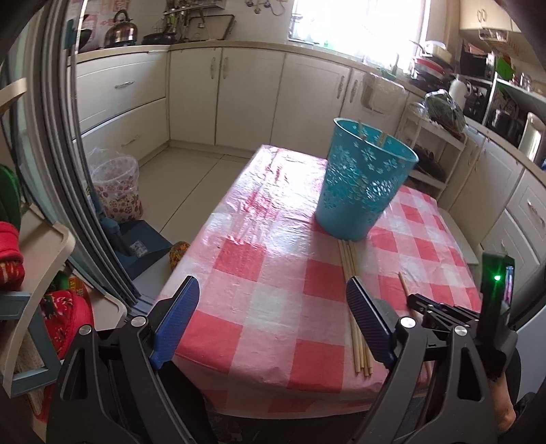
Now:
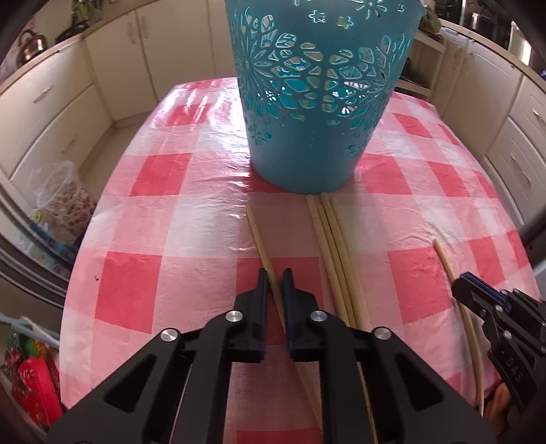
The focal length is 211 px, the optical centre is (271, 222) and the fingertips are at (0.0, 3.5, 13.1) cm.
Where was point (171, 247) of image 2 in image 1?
[272, 245]
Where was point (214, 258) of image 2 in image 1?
[296, 256]
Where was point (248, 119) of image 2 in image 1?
[326, 194]
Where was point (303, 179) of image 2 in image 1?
[342, 230]
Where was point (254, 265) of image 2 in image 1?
[315, 264]
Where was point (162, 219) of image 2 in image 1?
[266, 230]
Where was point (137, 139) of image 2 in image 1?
[242, 177]
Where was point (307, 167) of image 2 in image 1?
[346, 225]
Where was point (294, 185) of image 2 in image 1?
[336, 233]
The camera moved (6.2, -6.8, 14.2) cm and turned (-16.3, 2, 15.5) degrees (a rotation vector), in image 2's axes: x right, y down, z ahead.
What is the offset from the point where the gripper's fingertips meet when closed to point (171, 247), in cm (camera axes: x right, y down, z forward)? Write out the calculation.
In image 1: (272, 245)
Lens distortion: too large to triangulate
Depth ≈ 14.0 cm
Right of the camera ≈ -7.3 cm
Down from the camera ≈ 1.8 cm
From the fingertips = (right, down, depth) - fingertips = (-7.3, 1.8, 14.0) - (0.0, 3.5, 13.1) = (-7.3, -1.7, 0.9) cm
Between the fingers? no
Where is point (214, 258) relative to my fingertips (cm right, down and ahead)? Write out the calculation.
In image 1: (296, 256)
Lens distortion: small
Without the rotation = (296, 256) rotated by (16.3, -2, -15.5) degrees = (289, 189)
Disparity in x = 289 - 214 = 75 px
Pixels from centre = 289 - 271 = 18 px
Depth = (focal length · move right - pixels from centre · move ahead) / disparity = (211 · 6.2 - 18 · 14.2) / 75 = (1308.2 - 255.6) / 75 = 1052.6 / 75 = 14.0 cm
Right of the camera ≈ -3.9 cm
Down from the camera ≈ 2.5 cm
From the fingertips = (right, down, depth) - fingertips = (-3.9, 2.5, 14.0) - (0.0, 3.5, 13.1) = (-3.9, -1.0, 0.9) cm
Between the fingers? maybe
